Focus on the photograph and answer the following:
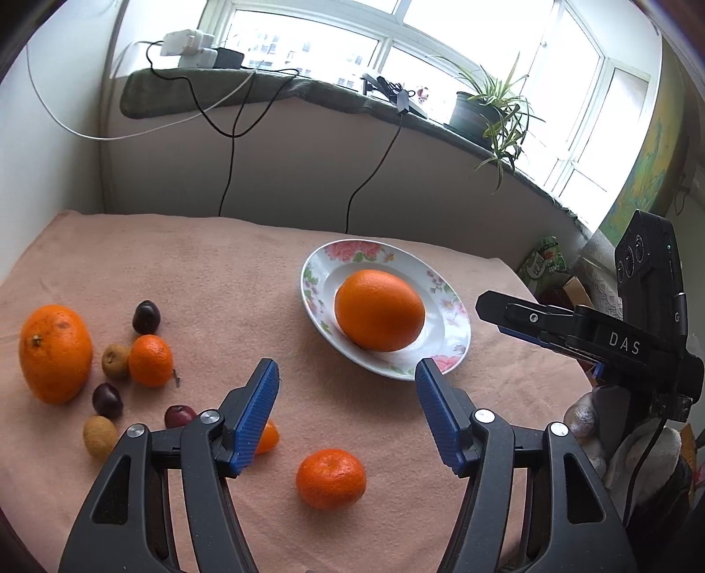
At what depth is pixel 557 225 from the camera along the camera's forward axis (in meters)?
0.711

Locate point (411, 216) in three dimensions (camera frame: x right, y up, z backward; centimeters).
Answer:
(13.9, 16.5, -55.9)

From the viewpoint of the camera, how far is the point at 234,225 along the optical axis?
1.026ft

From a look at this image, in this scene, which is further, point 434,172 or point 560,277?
point 560,277

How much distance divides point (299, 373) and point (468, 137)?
0.599 metres

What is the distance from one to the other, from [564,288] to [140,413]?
102.7 centimetres

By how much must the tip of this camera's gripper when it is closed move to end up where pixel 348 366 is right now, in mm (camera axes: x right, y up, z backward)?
(2, -27, -93)

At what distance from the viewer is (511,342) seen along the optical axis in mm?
320

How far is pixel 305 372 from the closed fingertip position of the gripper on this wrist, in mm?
88

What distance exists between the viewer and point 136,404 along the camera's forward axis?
13.5 centimetres

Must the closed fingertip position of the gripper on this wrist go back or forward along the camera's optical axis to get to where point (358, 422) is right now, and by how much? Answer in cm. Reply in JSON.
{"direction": "forward", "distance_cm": 5.5}

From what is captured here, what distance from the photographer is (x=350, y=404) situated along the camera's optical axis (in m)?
0.196

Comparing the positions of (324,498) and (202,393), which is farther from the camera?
(202,393)

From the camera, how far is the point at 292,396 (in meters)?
0.188

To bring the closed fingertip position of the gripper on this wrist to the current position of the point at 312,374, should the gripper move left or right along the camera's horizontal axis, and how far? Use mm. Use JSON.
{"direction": "left", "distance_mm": 28}

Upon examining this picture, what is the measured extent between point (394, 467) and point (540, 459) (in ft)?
0.449

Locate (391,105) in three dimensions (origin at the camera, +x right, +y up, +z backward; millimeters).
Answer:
(78, 333, -392)

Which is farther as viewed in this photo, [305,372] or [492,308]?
[305,372]

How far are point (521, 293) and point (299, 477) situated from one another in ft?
1.598

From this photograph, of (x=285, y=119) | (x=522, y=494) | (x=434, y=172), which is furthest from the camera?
(x=434, y=172)

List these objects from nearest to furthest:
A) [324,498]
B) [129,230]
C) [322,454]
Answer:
[324,498] < [322,454] < [129,230]

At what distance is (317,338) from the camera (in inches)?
9.23

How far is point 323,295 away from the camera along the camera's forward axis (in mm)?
251

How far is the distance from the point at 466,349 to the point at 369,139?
14.91 inches

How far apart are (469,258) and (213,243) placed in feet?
1.396

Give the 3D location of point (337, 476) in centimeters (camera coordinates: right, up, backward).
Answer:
(-0.5, -9.9, -12.3)

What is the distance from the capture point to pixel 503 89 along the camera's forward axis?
438 millimetres
